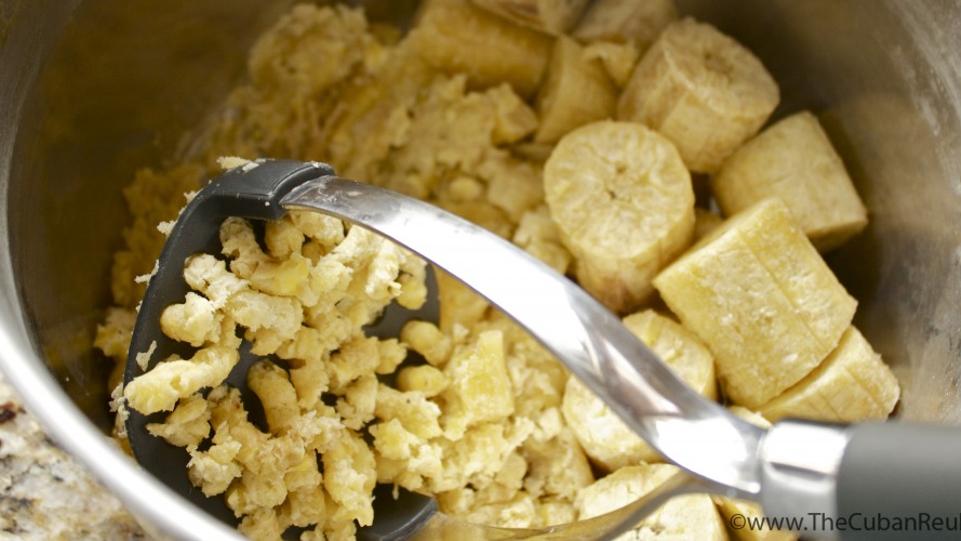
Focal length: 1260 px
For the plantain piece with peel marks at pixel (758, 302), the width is 3.1 cm.
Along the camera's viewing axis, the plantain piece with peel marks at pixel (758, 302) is 25.7 cm out.
